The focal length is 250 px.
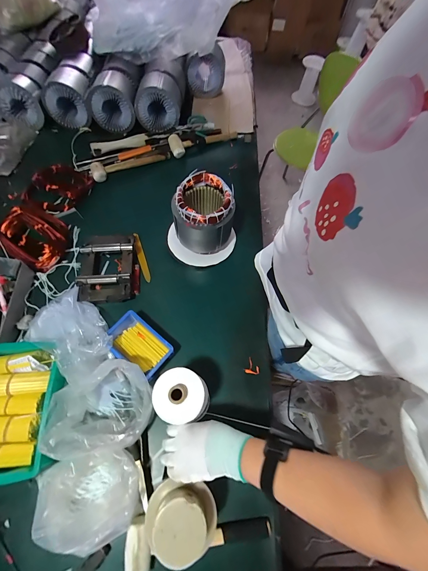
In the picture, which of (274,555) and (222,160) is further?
(222,160)

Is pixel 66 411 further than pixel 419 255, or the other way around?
pixel 66 411

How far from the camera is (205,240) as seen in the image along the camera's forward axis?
628 millimetres

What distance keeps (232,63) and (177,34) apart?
1.477ft

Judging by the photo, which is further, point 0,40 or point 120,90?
point 0,40

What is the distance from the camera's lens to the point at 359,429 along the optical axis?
1.253 m

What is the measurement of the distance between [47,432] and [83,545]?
7.36 inches

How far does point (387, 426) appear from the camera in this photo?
126.0 centimetres

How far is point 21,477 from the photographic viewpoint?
1.476ft

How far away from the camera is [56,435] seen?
469 mm

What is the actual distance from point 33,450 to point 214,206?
670 mm

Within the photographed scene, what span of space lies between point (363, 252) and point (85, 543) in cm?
58.6

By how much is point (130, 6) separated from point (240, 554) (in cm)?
165.9

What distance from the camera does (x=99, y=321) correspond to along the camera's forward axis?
23.58 inches

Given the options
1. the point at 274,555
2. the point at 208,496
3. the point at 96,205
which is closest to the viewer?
the point at 208,496

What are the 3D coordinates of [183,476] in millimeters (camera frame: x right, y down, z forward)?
(-50, 308, 401)

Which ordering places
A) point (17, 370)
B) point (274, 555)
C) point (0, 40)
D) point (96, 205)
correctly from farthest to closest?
point (0, 40) > point (96, 205) > point (17, 370) > point (274, 555)

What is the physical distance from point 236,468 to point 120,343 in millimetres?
371

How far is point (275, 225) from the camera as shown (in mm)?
1799

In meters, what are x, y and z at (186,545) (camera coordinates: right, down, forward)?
(-0.039, 0.368, 0.352)

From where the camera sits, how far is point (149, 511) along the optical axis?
399 mm

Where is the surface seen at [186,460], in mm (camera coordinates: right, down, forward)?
(-44, 279, 397)

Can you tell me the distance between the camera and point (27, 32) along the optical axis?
1.148m
